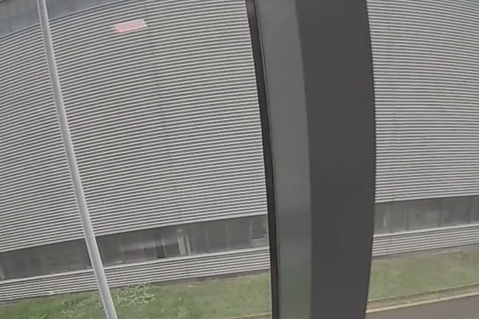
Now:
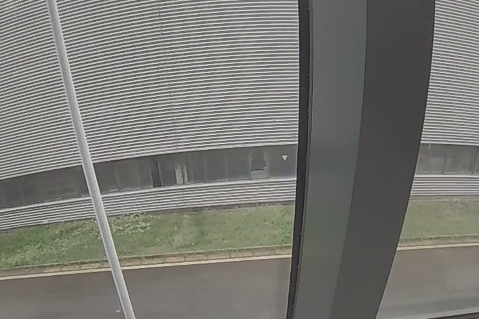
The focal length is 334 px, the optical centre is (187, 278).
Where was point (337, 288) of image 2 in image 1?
out of view
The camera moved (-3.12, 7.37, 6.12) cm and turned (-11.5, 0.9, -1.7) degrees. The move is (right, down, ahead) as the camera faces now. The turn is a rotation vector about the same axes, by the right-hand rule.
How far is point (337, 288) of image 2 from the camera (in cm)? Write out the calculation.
In image 1: out of view, so can't triangulate
Estimated depth: about 35.9 cm
